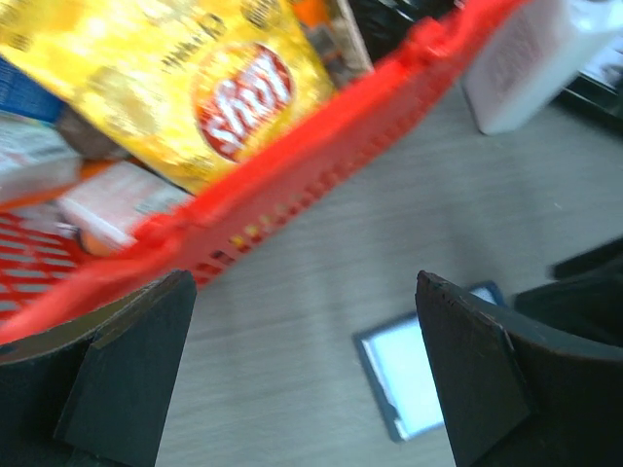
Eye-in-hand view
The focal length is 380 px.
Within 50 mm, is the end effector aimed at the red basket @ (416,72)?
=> no
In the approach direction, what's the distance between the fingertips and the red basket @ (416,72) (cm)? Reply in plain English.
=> The forward offset of the red basket @ (416,72) from the gripper's fingertips along the gripper's pointing direction is 9.6 cm.
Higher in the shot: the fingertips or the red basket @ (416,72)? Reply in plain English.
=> The red basket @ (416,72) is higher in the shot.
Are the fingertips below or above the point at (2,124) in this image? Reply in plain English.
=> In the image, the fingertips are below the point at (2,124).
